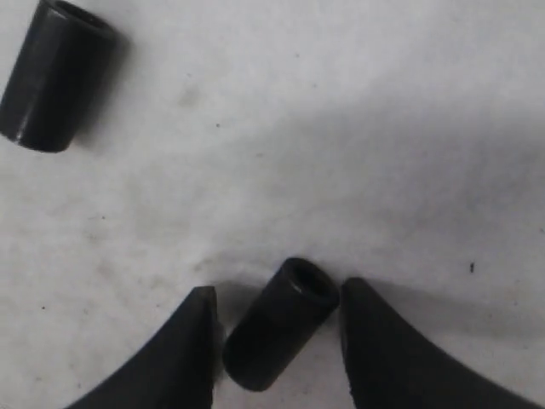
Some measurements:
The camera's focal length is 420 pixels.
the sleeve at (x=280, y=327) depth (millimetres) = 108
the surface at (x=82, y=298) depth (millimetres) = 129
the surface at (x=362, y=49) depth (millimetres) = 97
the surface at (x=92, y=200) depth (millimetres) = 118
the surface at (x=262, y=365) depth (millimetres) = 112
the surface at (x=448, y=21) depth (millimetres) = 93
